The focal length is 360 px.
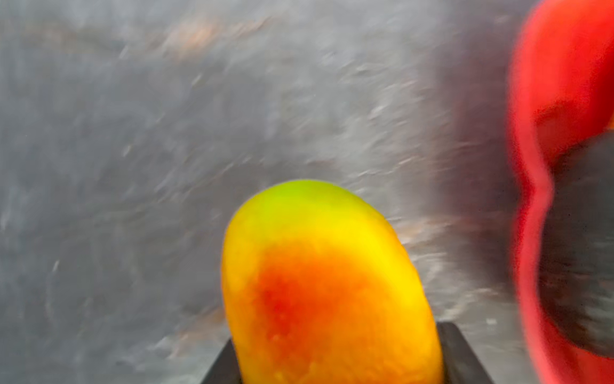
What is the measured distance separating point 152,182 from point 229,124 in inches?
1.32

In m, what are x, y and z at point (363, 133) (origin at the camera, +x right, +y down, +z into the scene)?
(0.025, -0.025, 0.156)

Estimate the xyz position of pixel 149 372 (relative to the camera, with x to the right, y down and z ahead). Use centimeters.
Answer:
(-5.2, 5.5, 13.4)

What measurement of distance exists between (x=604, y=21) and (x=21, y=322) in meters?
0.270

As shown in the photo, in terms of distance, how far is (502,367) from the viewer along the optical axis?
0.172m

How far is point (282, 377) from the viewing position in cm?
6.7

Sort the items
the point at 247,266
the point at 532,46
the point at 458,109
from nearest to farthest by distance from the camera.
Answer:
1. the point at 247,266
2. the point at 532,46
3. the point at 458,109

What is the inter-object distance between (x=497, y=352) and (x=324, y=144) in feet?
0.401

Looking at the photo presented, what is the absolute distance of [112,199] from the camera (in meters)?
0.132

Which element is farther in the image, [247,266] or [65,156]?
[65,156]

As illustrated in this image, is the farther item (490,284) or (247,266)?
(490,284)

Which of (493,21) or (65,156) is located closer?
(65,156)

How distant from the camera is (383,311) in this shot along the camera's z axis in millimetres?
70

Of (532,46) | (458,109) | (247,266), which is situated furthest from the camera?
(458,109)

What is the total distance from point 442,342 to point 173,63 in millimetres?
124

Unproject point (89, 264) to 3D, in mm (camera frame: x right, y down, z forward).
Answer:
(-71, 21, 130)

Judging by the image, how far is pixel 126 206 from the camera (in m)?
0.133

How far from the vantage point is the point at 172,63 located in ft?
0.448

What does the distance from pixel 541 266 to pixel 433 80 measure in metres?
0.090

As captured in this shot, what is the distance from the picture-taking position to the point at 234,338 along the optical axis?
0.075m

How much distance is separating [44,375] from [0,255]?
0.037 meters

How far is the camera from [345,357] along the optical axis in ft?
0.217

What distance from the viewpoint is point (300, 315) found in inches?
2.68
